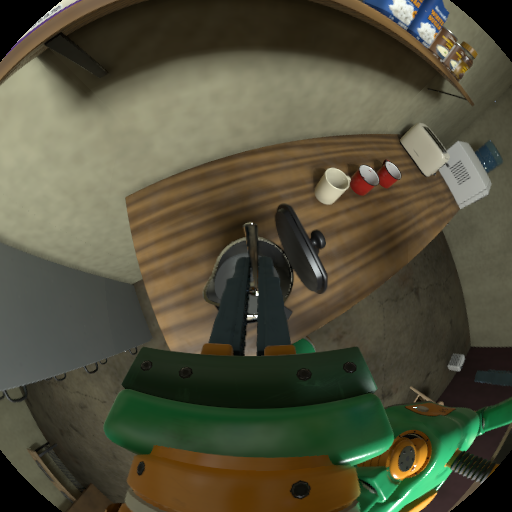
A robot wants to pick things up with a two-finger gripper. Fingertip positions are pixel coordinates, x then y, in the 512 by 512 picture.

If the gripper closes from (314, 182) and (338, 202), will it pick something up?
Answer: No

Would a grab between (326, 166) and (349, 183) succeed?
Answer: No

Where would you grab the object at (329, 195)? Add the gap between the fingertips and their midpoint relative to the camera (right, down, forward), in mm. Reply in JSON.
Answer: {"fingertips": [[321, 174], [345, 192]], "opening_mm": 90, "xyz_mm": [232, -217, 518]}

